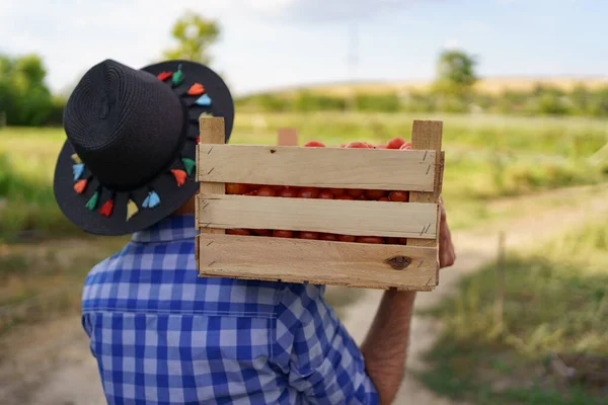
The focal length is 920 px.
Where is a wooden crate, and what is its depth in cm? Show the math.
Location: (320, 213)
Endpoints: (197, 207), (438, 217)
Size in pixels = √((438 − 197)² + (217 − 207)²) = 241 px
Real size ≈ 37.4 cm
Depth = focal length × real size / size in pixels = 920 × 37.4 / 241 = 142.8 cm
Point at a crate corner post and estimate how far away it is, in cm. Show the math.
Location: (207, 188)
Endpoints: (199, 275), (211, 117)
Size in pixels = √((211 − 199)² + (275 − 117)²) = 158 px
Real size ≈ 25.1 cm
Depth = focal length × real size / size in pixels = 920 × 25.1 / 158 = 146.2 cm
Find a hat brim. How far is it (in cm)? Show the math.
Location: (159, 182)
Endpoints: (82, 227), (224, 83)
Size in pixels = √((224 − 82)² + (227 − 83)²) = 202 px
Real size ≈ 38.8 cm
Depth = focal length × real size / size in pixels = 920 × 38.8 / 202 = 176.7 cm
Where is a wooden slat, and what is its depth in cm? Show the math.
Location: (319, 216)
Endpoints: (200, 210), (435, 222)
Size in pixels = √((435 − 200)² + (222 − 210)²) = 235 px
Real size ≈ 36.6 cm
Depth = focal length × real size / size in pixels = 920 × 36.6 / 235 = 143.3 cm
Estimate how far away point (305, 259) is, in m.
1.437
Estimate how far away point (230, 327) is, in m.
1.555
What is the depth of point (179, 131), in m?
1.709
